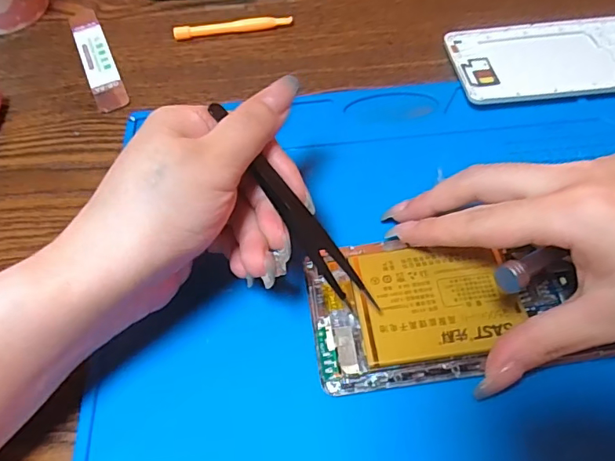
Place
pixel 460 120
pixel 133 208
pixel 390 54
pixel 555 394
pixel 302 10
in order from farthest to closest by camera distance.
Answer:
pixel 302 10 > pixel 390 54 > pixel 460 120 > pixel 555 394 > pixel 133 208

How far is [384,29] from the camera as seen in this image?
0.351 meters

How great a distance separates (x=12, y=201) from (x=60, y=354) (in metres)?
0.144

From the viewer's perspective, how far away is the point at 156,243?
180 mm

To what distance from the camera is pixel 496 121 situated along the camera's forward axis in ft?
0.969

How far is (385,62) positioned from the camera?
13.04 inches

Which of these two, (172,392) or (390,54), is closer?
(172,392)

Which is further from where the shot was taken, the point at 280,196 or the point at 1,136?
the point at 1,136

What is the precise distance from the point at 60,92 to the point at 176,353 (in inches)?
8.31

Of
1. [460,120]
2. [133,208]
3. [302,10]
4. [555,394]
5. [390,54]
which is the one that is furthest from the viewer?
[302,10]

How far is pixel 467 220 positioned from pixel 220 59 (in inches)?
8.59

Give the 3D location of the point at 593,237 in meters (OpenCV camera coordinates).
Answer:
(0.103, 0.003, 0.179)

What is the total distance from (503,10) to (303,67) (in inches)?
6.01

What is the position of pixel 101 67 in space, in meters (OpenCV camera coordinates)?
(-0.143, -0.113, 0.344)

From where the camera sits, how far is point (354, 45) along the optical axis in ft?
1.125

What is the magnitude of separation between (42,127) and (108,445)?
208 millimetres

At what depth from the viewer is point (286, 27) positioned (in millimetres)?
358

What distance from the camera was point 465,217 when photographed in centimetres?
21.0

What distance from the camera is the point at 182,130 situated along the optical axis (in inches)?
7.92

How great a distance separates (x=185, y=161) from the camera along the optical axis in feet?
0.612

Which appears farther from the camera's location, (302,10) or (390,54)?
(302,10)

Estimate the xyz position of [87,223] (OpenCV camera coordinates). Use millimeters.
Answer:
(-80, -3, 181)

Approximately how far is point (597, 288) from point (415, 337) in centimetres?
7.4
